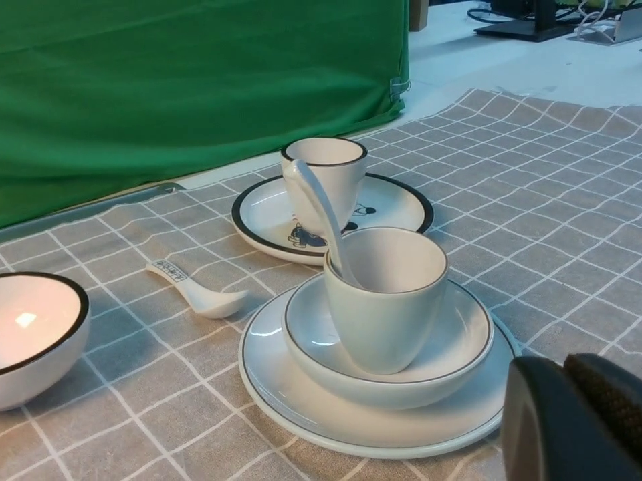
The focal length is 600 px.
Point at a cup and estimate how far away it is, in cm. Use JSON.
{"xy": [383, 311], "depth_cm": 33.8}
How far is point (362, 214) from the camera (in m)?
0.602
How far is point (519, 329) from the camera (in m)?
0.446
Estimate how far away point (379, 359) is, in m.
0.376
